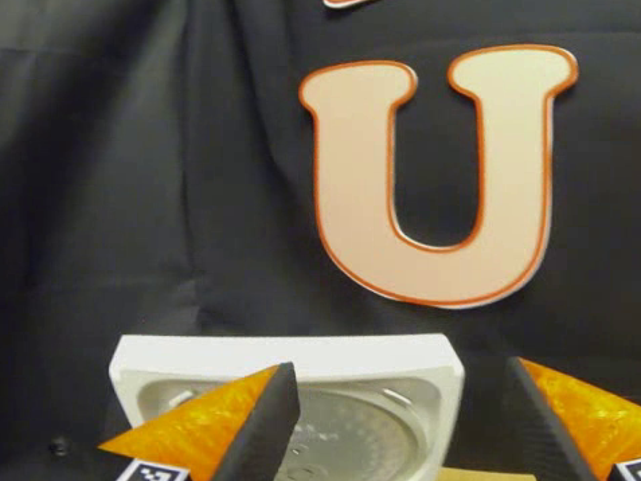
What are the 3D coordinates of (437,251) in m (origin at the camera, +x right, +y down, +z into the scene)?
(0.120, 0.015, 0.433)

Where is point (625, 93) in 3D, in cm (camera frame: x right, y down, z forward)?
(26.6, -14.1, 28.6)

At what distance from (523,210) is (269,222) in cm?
38.7

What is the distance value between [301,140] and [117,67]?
359 mm

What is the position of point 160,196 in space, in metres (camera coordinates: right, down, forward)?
(-0.264, -0.073, 0.670)

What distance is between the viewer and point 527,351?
40.7 cm

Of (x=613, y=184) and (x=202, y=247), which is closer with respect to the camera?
(x=613, y=184)

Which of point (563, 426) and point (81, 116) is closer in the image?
point (563, 426)

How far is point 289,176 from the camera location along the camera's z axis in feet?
1.95

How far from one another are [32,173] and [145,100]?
0.25 metres

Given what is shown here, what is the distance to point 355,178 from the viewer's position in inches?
19.29

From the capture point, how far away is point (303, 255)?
614mm

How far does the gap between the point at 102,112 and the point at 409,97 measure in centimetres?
48.1

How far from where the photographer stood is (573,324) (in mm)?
372

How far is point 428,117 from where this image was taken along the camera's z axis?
1.360ft

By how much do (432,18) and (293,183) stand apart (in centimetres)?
30.9

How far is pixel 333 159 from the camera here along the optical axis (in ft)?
1.66

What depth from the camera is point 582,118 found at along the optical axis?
12.38 inches

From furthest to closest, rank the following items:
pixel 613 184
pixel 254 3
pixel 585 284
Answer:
1. pixel 254 3
2. pixel 585 284
3. pixel 613 184

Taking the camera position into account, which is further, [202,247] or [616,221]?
[202,247]

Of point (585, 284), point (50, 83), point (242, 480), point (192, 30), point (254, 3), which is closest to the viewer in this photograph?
point (242, 480)

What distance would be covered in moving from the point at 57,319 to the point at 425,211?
1.809ft

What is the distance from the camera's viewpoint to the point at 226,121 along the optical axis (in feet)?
2.21
